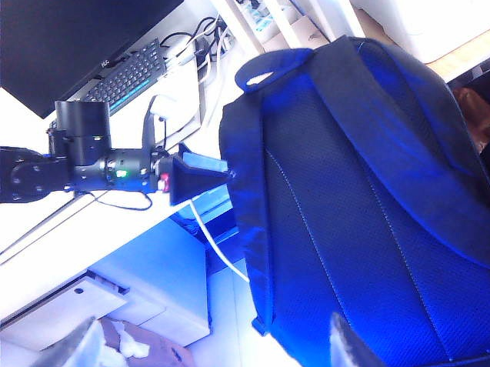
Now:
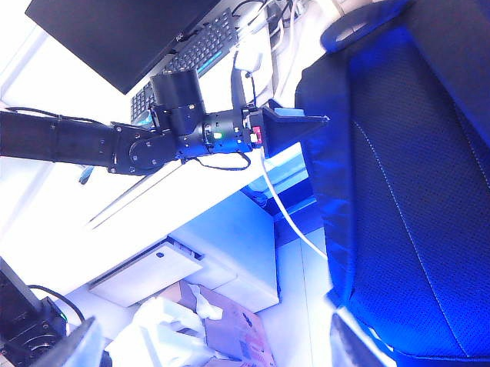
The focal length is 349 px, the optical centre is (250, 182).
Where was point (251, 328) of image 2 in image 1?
[180, 364]
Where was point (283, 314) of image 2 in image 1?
[214, 345]
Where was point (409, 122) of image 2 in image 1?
[317, 156]
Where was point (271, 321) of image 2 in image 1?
[202, 354]
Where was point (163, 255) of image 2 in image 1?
[82, 290]
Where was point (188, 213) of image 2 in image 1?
[109, 245]
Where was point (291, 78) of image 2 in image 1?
[218, 109]
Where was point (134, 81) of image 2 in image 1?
[54, 106]
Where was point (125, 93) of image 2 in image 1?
[43, 117]
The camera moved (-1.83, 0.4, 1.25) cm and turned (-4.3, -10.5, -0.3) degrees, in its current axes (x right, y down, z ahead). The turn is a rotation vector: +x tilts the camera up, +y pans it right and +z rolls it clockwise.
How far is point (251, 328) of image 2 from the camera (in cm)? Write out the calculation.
Same point in image 1: (180, 364)
Lens distortion: small
Corrected for the turn = (180, 364) rotated by (4.3, 10.5, 0.3) degrees = (245, 329)
Disparity in x = 245 - 251 = -6 px, too small to triangulate
Depth ≈ 122.3 cm
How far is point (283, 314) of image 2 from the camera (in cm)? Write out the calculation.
Same point in image 1: (214, 345)
Lens distortion: small
Corrected for the turn = (214, 345) rotated by (4.3, 10.5, 0.3) degrees = (278, 314)
Disparity in x = 278 - 283 = -5 px, too small to triangulate
Depth ≈ 128.3 cm
